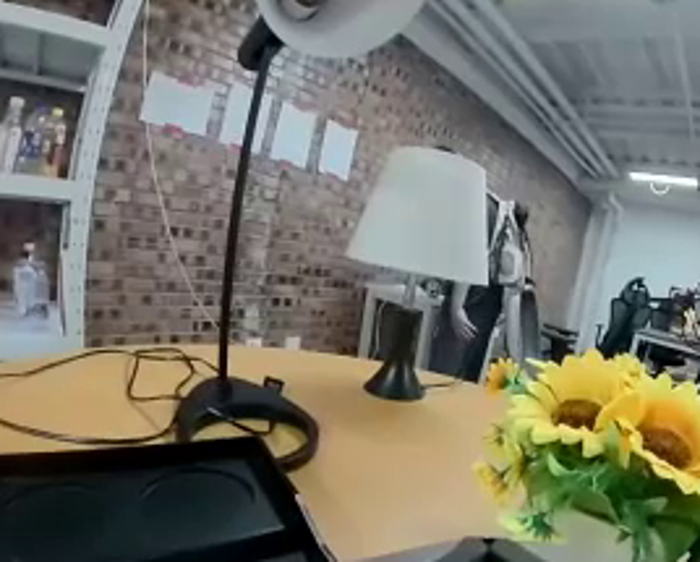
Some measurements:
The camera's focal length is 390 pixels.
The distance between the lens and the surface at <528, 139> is 139.0 in.
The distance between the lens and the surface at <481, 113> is 120.6 in.
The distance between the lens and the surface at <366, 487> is 13.1 in.
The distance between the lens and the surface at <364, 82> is 91.4 in.
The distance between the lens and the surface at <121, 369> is 22.0 in.
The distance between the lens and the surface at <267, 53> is 17.5 in.
